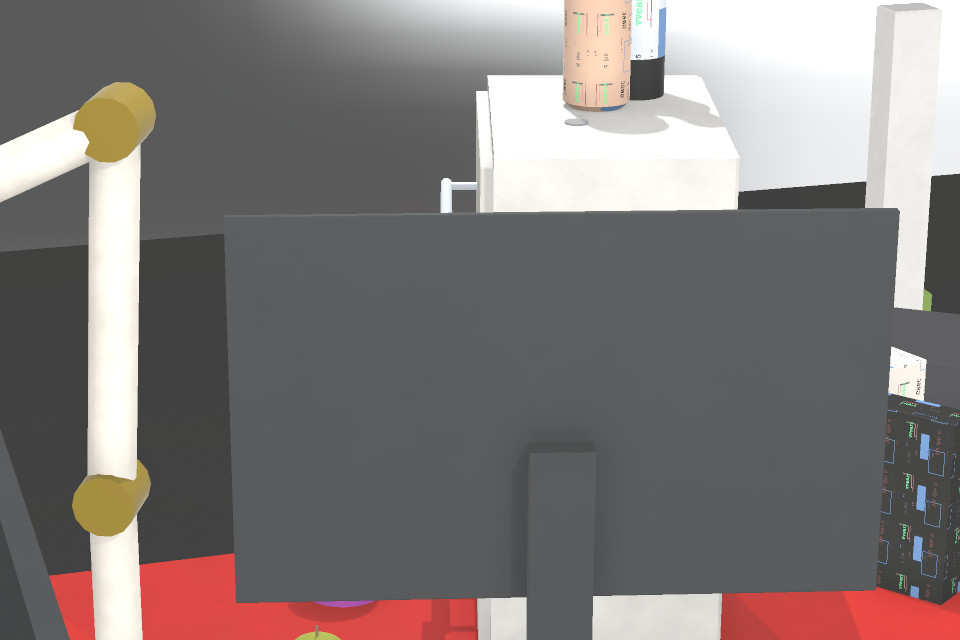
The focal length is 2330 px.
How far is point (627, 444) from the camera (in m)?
1.98
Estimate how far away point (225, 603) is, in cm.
231.4
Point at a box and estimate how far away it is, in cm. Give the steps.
Pixel: (920, 501)
Edge pixels: (917, 598), (929, 403)
Size in the image = sqrt((929 - 917)**2 + (598 - 403)**2) = 195 px
Physical size ~ 19.9 cm
Distance = focal length * physical size / size in the image = 2330 * 19.9 / 195 = 237.8 cm
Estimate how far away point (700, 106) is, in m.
2.23
